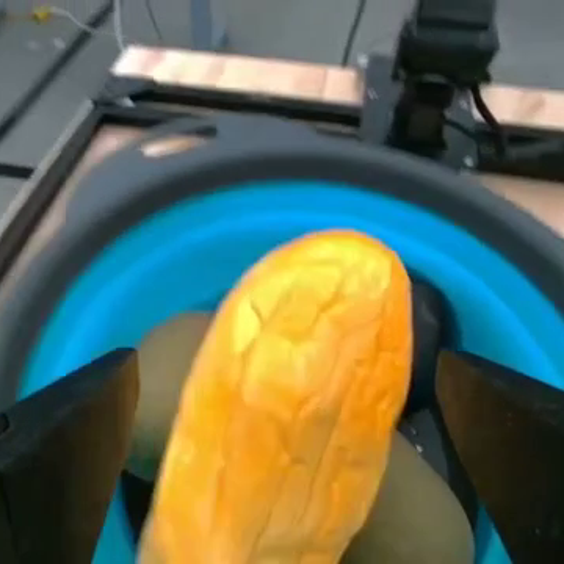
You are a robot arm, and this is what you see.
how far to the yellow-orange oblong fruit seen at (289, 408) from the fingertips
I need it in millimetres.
About 11 millimetres straight-line.
